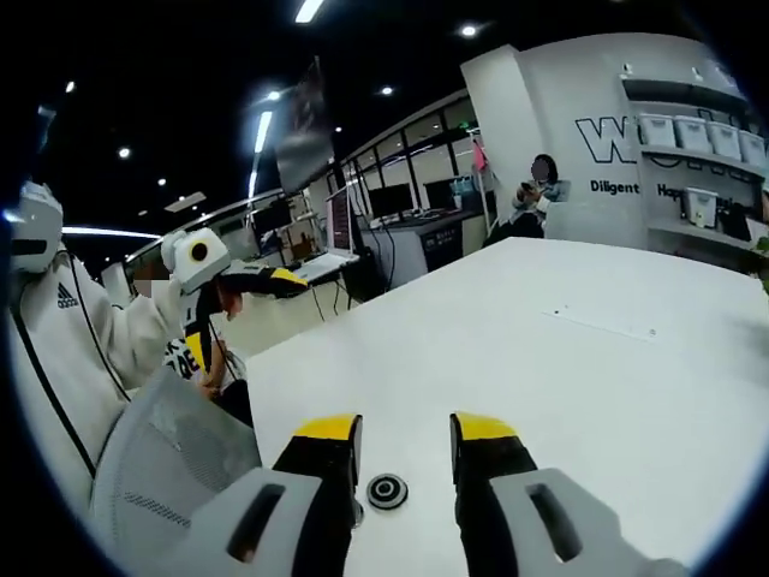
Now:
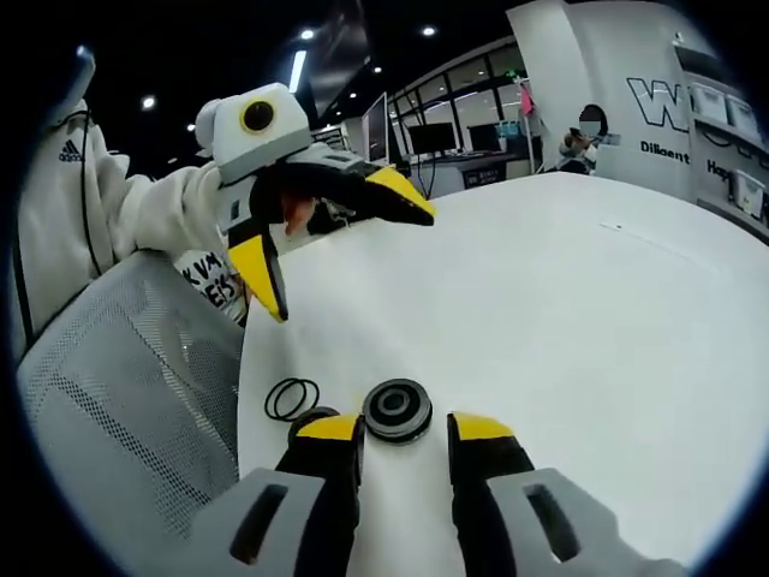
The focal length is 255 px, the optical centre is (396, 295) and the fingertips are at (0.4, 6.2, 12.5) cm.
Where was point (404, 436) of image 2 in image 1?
[392, 506]
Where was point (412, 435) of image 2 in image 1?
[397, 504]
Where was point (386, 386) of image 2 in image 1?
[379, 478]
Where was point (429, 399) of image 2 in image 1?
[406, 485]
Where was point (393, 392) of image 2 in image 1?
[384, 482]
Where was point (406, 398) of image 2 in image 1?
[392, 486]
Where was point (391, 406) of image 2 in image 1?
[383, 491]
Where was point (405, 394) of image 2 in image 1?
[391, 484]
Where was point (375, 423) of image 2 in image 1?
[373, 498]
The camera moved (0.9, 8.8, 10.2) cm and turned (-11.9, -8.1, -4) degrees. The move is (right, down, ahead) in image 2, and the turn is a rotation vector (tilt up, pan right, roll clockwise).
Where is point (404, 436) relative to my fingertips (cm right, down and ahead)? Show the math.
Same point in image 1: (392, 506)
Lens distortion: too large to triangulate
Estimated depth: about 12.9 cm
Right of the camera: about 0.5 cm
Down from the camera: about 8.0 cm
From the fingertips = (right, down, depth) - fingertips = (0.5, 8.0, 12.9) - (0.4, 6.2, 12.5) = (0.1, 1.8, 0.4) cm
Would closing now pinch that exact spot? no
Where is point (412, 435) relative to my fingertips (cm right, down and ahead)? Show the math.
Same point in image 1: (397, 504)
Lens distortion: too large to triangulate
Estimated depth: about 13.1 cm
Right of the camera: about 1.0 cm
Down from the camera: about 8.1 cm
From the fingertips = (right, down, depth) - fingertips = (1.0, 8.1, 13.1) - (0.4, 6.2, 12.5) = (0.6, 1.9, 0.6) cm
Would closing now pinch that exact spot? no
